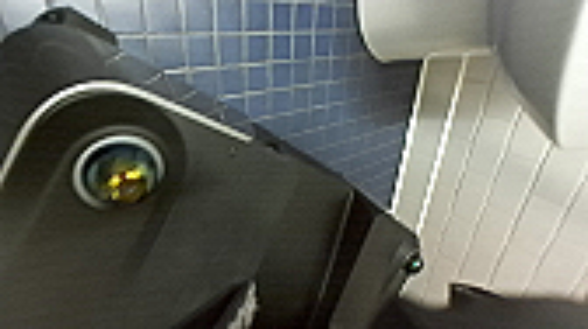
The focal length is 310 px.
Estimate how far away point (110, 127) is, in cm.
20.4
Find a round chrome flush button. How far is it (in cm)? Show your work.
Location: (120, 169)
Opposite edges: (119, 138), (119, 204)
Apparent span = 204 - 138 = 66 px
Actual span: about 4.4 cm
Distance from the camera = focal length * actual span / apparent span = 310 * 4.4 / 66 = 20.7 cm
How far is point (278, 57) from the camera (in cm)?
58.3
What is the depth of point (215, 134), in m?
0.258
